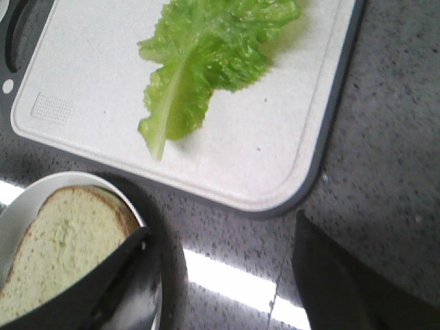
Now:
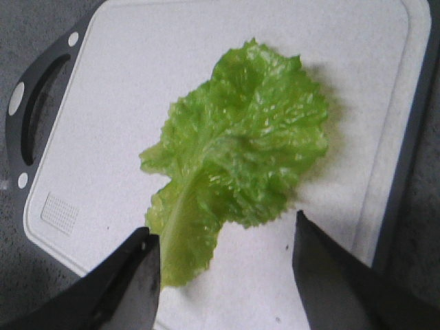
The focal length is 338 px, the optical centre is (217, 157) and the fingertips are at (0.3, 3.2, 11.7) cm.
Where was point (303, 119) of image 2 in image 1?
out of view
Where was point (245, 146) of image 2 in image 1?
[236, 20]
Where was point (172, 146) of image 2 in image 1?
[167, 36]
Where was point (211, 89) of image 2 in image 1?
out of view
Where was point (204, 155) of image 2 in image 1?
[199, 34]
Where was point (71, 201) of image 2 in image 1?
[64, 96]
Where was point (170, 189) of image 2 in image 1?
[167, 68]
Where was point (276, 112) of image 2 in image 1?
out of view
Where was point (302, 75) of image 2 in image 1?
out of view
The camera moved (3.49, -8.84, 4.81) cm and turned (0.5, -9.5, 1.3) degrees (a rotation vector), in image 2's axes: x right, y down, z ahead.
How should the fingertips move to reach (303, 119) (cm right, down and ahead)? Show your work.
In image 1: out of view, so can't triangulate
Depth ≈ 17.3 cm
Right of the camera = (x − centre x) × depth / focal length = (303 − 217) × 17.3 / 338 = 4.4 cm
Down from the camera = (y − centre y) × depth / focal length = (119 − 157) × 17.3 / 338 = -1.9 cm
From the fingertips = (right, down, depth) − fingertips = (4.4, -1.9, 17.3) − (0.3, 3.2, 11.7) = (4.1, -5.1, 5.6) cm
If I closed now, would that point be between the fingertips? no
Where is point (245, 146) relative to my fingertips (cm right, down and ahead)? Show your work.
In image 1: (236, 20)
Lens distortion: small
Corrected for the turn = (236, 20) rotated by (-0.5, 9.5, -1.3) degrees = (290, 19)
Disparity in y = 19 − 146 = -127 px
Pixels from centre = 19 − 157 = -138 px
Depth = (focal length × move down − pixels from centre × move ahead) / disparity = (338 × (-8.84) − (-138) × 4.81) / (-127) = (-2987.92 − (-663.78)) / (-127) = -2324.14 / (-127) = 18.3 cm
Right of the camera = (x − centre x) × depth / focal length = (245 − 217) × 18.3 / 338 = 1.5 cm
Down from the camera = (y − centre y) × depth / focal length = (146 − 157) × 18.3 / 338 = -0.6 cm
From the fingertips = (right, down, depth) − fingertips = (1.5, -0.6, 18.3) − (0.3, 3.2, 11.7) = (1.2, -3.8, 6.6) cm
If I closed now, would that point be between the fingertips? no
